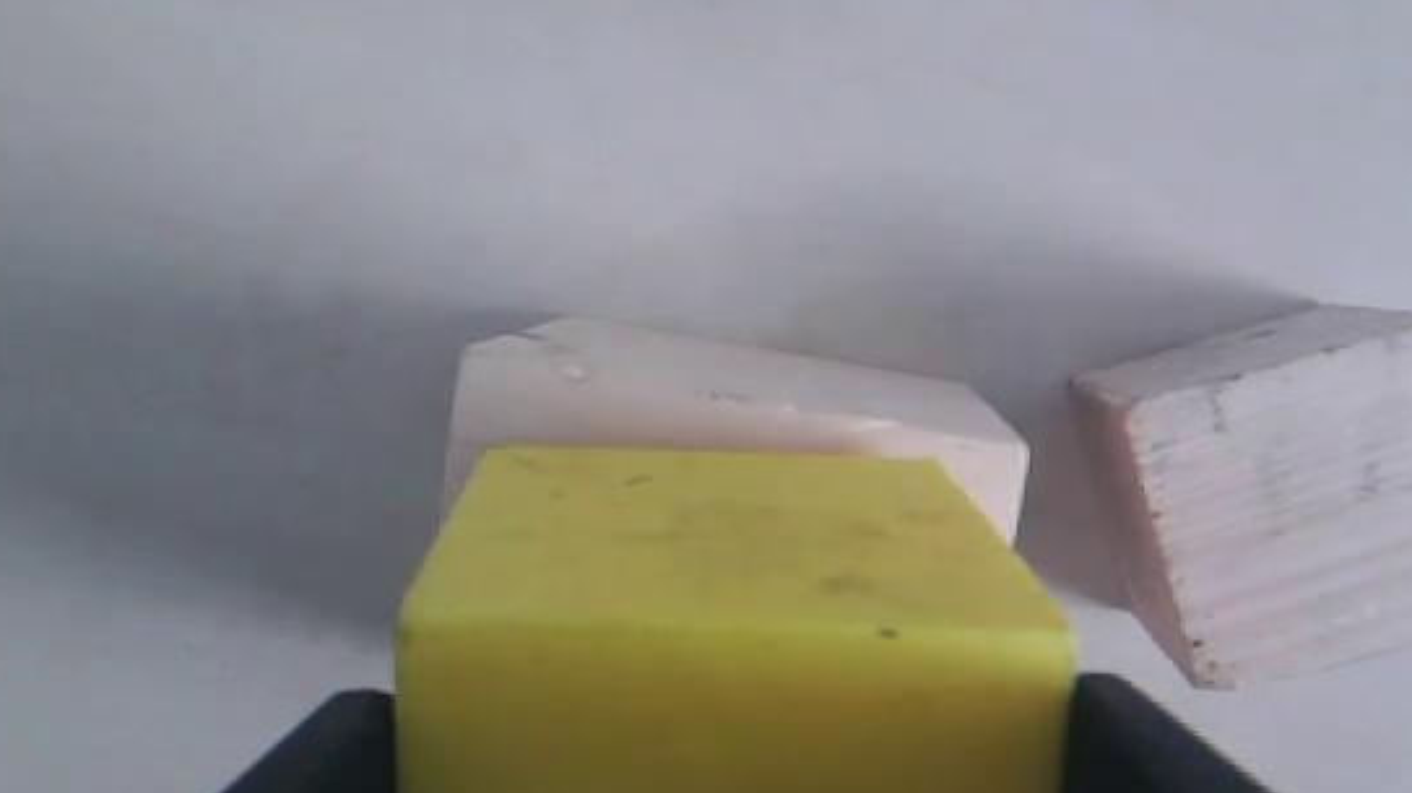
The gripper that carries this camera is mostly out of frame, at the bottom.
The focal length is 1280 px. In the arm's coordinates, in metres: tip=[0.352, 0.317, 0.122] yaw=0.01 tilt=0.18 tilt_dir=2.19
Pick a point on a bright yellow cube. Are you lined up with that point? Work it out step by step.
Bright yellow cube: pixel (734, 705)
Where the gripper would land: (727, 780)
Gap right in the image ≈ 0.002 m
Gap up in the image ≈ 0.014 m
Image right, in the arm's axes = (cos(yaw), sin(yaw)) = (cos(0.01), sin(0.01)) = (1.000, 0.010)
Image up, in the arm's axes = (-sin(yaw), cos(yaw)) = (-0.010, 1.000)
Move = gap right · image right + gap up · image up = 0.002 · (1.000, 0.010) + 0.014 · (-0.010, 1.000) = (0.002, 0.014) m
New position = tip + move = (0.352, 0.317) + (0.002, 0.014) = (0.354, 0.331) m
Length of the move = √(0.002² + 0.014²) = 0.014 m
Lined up (within 0.02 m)? 0.014 < 0.02, so yes
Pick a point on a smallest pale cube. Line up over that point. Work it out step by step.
Smallest pale cube: pixel (1296, 479)
Where the gripper would land: (727, 780)
Gap right in the image ≈ 0.082 m
Gap up in the image ≈ 0.010 m
Image right, in the arm's axes = (cos(yaw), sin(yaw)) = (cos(0.01), sin(0.01)) = (1.000, 0.010)
Image up, in the arm's axes = (-sin(yaw), cos(yaw)) = (-0.010, 1.000)
Move = gap right · image right + gap up · image up = 0.082 · (1.000, 0.010) + 0.010 · (-0.010, 1.000) = (0.082, 0.011) m
New position = tip + move = (0.352, 0.317) + (0.082, 0.011) = (0.434, 0.328) m
Length of the move = √(0.082² + 0.011²) = 0.083 m
Lined up before moving (within 0.02 m)? 0.083 ≥ 0.02, so no
